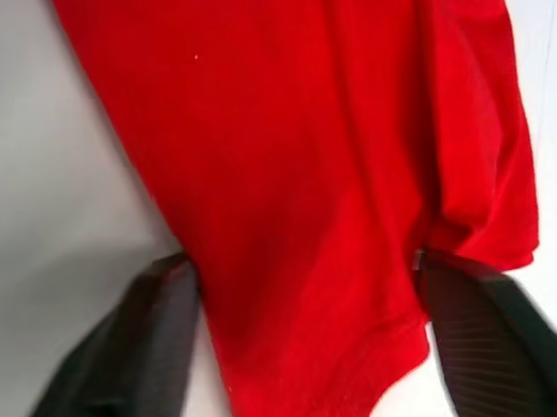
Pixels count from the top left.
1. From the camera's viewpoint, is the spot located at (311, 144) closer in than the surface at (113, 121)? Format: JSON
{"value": false}
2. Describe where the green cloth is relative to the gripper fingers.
The cloth between the fingers is red, not green.
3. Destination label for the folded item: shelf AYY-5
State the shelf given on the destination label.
Shelf AYY-5
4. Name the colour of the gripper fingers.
The gripper fingers are black.
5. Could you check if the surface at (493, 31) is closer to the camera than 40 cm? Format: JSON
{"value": true}
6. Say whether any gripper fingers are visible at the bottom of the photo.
Yes, two are visible.
